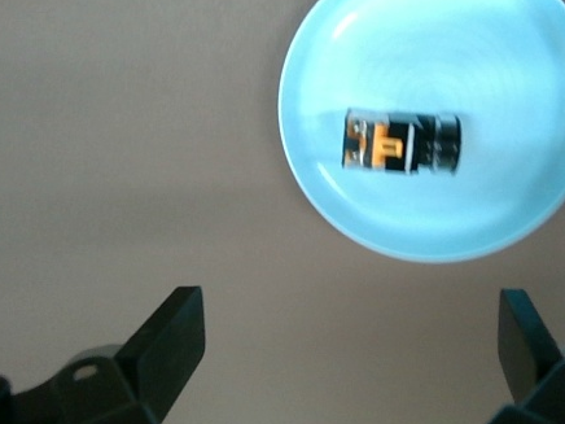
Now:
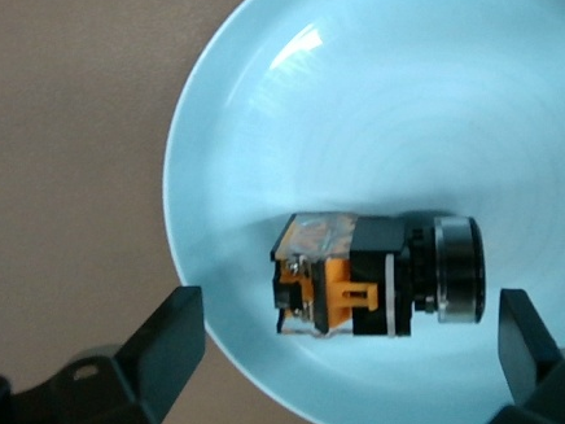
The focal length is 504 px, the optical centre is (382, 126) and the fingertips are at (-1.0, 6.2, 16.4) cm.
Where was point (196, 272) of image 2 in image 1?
[290, 134]
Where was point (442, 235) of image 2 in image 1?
[439, 123]
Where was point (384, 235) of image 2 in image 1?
[407, 117]
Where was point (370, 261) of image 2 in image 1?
[400, 127]
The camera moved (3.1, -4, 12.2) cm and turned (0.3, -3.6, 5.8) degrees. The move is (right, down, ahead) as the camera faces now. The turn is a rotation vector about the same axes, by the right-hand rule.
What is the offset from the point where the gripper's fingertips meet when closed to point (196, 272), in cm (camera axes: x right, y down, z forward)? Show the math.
Match in image 1: (290, 134)
Lens distortion: small
Without the rotation = (290, 134) rotated by (-0.3, 3.6, -5.8) degrees = (324, 144)
Disparity in x = 324 − 196 = 128 px
Pixels from centre = 324 − 382 = -58 px
Depth = (focal length × move right − pixels from centre × move ahead) ÷ disparity = (504 × 3.1 − (-58) × 12.2) ÷ 128 = (1562.4 − (-707.6)) ÷ 128 = 2270 ÷ 128 = 17.7 cm
Right of the camera = (x − centre x) × depth ÷ focal length = (196 − 382) × 17.7 ÷ 504 = -6.5 cm
Down from the camera = (y − centre y) × depth ÷ focal length = (272 − 126) × 17.7 ÷ 504 = 5.1 cm
Offset = (right, down, depth) − fingertips = (-6.5, 5.1, 17.7) − (-1.0, 6.2, 16.4) = (-5.5, -1.1, 1.3) cm
Would the fingertips close on that exact spot? no
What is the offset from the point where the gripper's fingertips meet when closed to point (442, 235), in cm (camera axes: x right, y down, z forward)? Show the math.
Match in image 1: (439, 123)
Lens distortion: small
Without the rotation = (439, 123) rotated by (-0.3, 3.6, -5.8) degrees = (471, 118)
Disparity in y = 118 − 235 = -117 px
Pixels from centre = 118 − 126 = -8 px
Depth = (focal length × move down − pixels from centre × move ahead) ÷ disparity = (504 × (-4) − (-8) × 12.2) ÷ (-117) = (-2016 − (-97.6)) ÷ (-117) = -1918.4 ÷ (-117) = 16.4 cm
Right of the camera = (x − centre x) × depth ÷ focal length = (442 − 382) × 16.4 ÷ 504 = 2.0 cm
Down from the camera = (y − centre y) × depth ÷ focal length = (235 − 126) × 16.4 ÷ 504 = 3.5 cm
Offset = (right, down, depth) − fingertips = (2.0, 3.5, 16.4) − (-1.0, 6.2, 16.4) = (3.0, -2.7, 0.0) cm
Would the fingertips close on that exact spot? no
